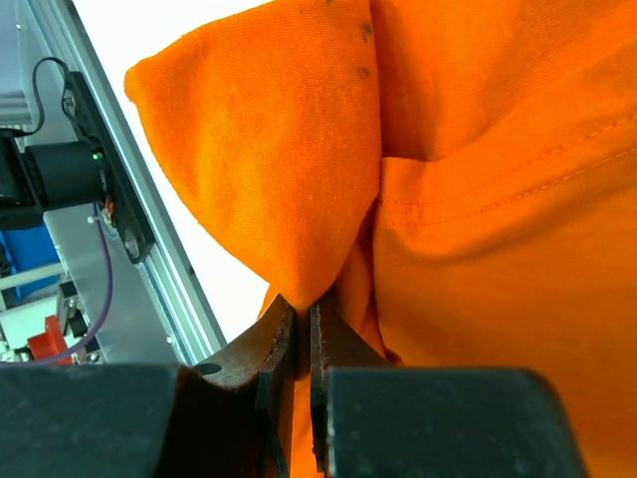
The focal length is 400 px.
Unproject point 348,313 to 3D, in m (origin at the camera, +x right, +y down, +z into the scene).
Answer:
(0.010, 0.025, 0.139)

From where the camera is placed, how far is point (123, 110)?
345 mm

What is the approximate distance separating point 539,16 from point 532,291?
73 mm

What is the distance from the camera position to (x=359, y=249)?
13.6 centimetres

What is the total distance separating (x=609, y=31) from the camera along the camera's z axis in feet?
0.28

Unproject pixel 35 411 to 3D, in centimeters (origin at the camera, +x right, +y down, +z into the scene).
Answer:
(-2.3, 1.4, 3.2)

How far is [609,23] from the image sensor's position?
8.6cm

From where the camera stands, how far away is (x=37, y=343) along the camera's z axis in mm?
1009

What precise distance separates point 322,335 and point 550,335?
73mm

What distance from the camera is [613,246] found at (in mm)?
100

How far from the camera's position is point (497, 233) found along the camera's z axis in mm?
114

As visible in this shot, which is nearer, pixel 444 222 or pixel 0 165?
pixel 444 222

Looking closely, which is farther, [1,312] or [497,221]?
[1,312]

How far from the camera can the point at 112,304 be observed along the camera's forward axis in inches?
22.85

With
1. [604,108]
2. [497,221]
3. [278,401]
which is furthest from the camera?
[497,221]

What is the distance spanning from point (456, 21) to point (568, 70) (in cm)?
3.2

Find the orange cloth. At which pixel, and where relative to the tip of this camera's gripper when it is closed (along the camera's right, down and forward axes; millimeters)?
(304, 304), offset (0, -1, -33)

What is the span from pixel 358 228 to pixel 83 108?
38.3 centimetres
